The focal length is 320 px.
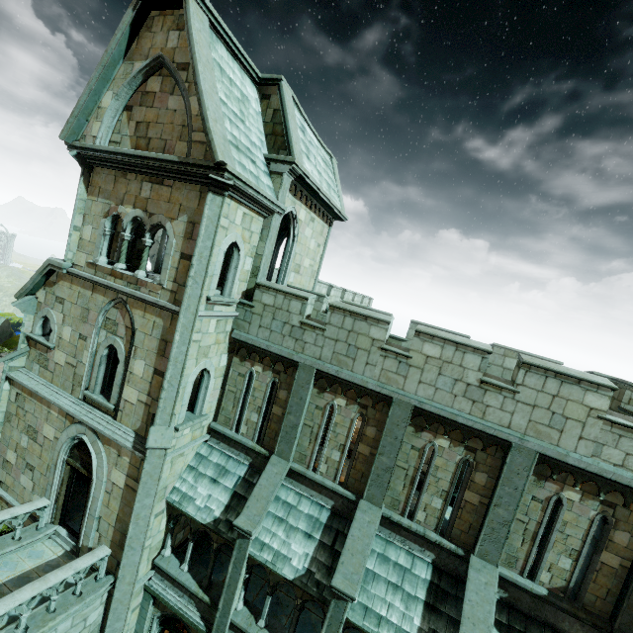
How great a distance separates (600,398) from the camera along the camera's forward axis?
7727 millimetres

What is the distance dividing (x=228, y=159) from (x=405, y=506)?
36.7 feet

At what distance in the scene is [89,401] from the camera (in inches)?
432

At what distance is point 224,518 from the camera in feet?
33.9

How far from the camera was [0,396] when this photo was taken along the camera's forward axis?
39.4ft

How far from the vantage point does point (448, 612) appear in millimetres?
8422

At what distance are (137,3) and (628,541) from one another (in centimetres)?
1948

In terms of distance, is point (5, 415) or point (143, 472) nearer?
point (143, 472)

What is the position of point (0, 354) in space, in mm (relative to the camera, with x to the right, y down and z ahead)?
(-22356, 2694, 22391)

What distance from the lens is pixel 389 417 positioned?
9.48 meters

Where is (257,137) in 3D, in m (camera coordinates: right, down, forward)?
(-2.08, -6.31, 11.20)

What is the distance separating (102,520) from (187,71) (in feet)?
46.1

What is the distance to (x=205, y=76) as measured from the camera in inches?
335

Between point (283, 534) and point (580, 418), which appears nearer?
point (580, 418)

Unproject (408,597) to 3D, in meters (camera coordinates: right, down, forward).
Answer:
(2.54, 7.72, 8.69)

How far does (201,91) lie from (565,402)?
1233 centimetres

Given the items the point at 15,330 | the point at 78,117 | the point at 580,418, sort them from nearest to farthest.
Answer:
the point at 580,418 → the point at 78,117 → the point at 15,330

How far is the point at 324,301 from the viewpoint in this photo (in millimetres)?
14070

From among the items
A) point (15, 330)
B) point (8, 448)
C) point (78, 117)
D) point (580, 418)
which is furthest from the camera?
point (15, 330)

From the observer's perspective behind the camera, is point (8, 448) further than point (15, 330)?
No

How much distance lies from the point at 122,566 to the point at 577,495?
13074 millimetres

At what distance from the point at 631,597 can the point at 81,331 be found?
1714cm

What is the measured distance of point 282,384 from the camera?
1103cm
